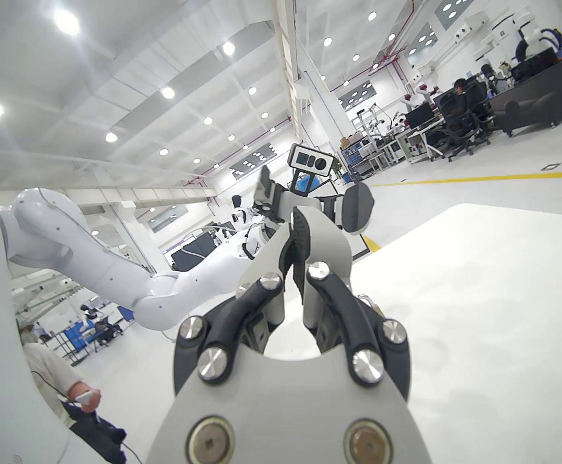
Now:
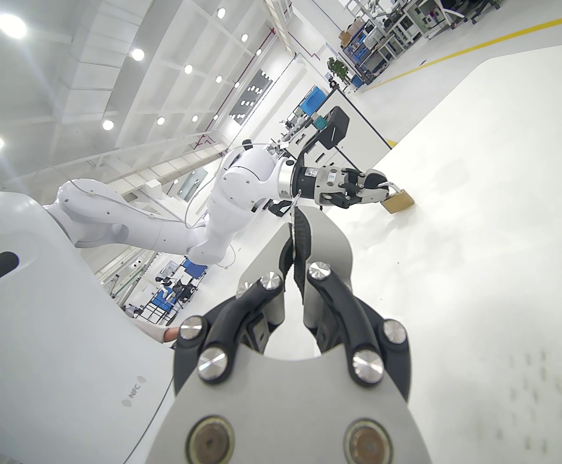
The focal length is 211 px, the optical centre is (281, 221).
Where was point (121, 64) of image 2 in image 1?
[149, 95]
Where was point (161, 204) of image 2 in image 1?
[126, 227]
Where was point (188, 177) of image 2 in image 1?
[166, 209]
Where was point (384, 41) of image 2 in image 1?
[375, 155]
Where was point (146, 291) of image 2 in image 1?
[64, 317]
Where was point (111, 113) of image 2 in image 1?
[119, 129]
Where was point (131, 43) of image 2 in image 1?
[166, 82]
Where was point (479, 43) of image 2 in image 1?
[451, 178]
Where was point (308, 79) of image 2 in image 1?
hidden
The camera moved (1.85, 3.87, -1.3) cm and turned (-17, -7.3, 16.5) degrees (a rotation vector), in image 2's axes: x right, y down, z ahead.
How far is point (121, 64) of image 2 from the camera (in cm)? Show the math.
Match in image 1: (149, 95)
Lens distortion: too large to triangulate
Depth by eye ~ 276.8 cm
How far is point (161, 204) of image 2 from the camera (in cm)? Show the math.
Match in image 1: (126, 227)
Lens distortion: too large to triangulate
Depth by eye ~ 485.1 cm
